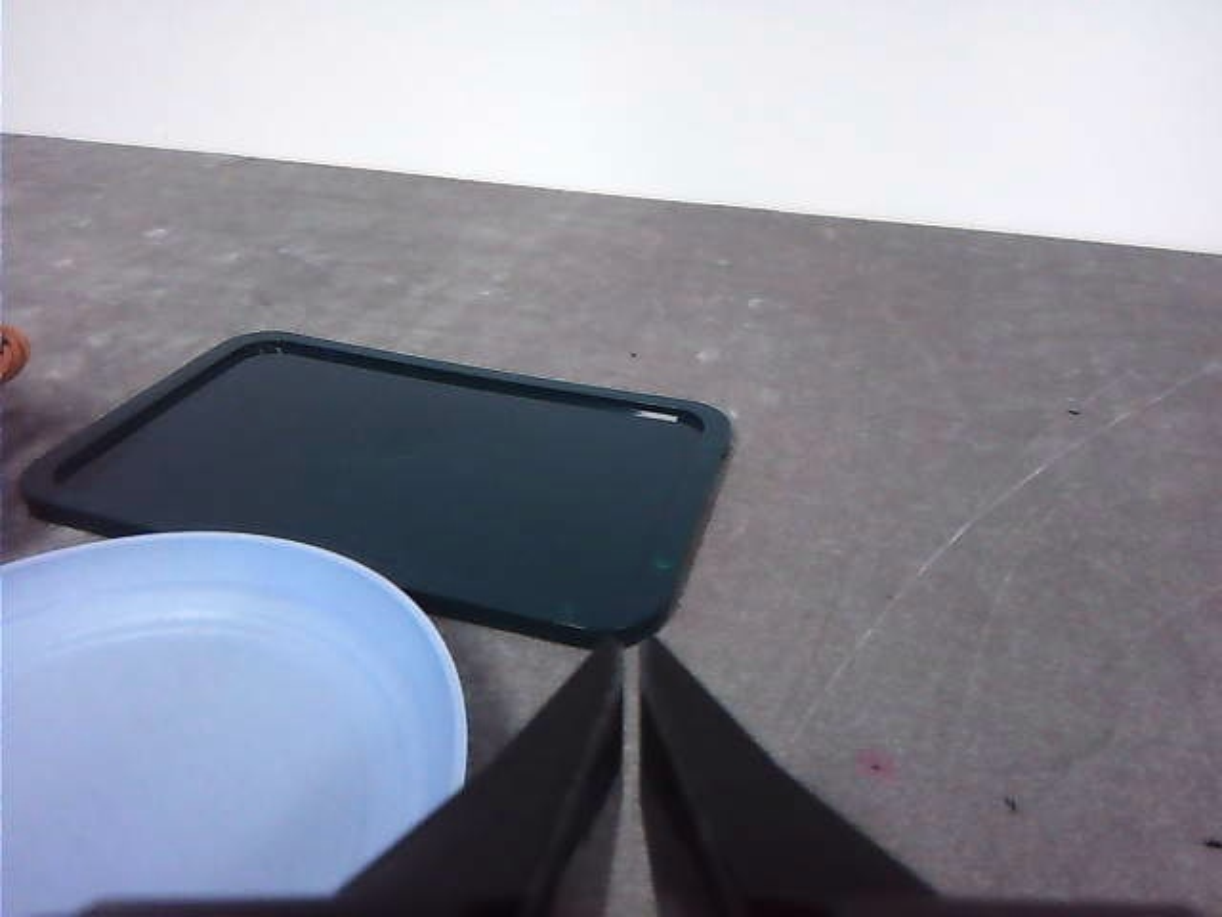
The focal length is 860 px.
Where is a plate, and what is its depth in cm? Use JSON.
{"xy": [235, 717], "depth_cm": 26.2}
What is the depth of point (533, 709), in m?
0.27
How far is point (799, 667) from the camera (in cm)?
28.5
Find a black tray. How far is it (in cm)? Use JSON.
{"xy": [527, 505], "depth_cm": 34.5}
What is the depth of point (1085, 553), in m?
0.34
